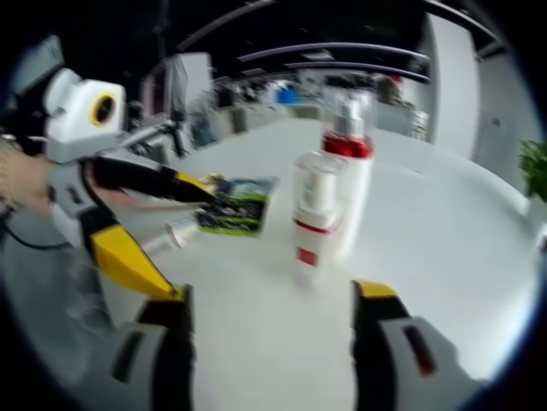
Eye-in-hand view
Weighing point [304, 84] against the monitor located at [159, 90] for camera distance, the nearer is the monitor located at [159, 90].
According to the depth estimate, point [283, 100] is 252.0 cm from the camera.
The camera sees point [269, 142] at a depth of 58.8 cm.
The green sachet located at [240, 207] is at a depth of 27.7 cm.
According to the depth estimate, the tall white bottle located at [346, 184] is 12.5 cm from the camera.
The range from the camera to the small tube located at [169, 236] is 19.9 cm.
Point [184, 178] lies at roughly 16.4 cm from the camera.
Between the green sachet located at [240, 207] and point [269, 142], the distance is 38.1 cm.
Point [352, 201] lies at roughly 13.2 cm from the camera.
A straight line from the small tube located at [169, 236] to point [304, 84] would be 563.7 cm long.
